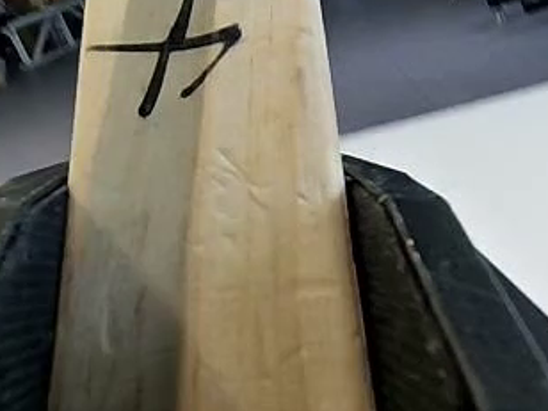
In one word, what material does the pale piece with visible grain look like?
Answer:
Wood
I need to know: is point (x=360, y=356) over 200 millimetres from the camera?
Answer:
No.
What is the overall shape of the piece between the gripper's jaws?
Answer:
A long, straight bar
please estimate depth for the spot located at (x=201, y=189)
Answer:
81 millimetres.
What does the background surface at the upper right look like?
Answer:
A plain, dark grey floor
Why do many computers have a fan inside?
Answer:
The fan moves air through the computer to keep its parts from overheating.
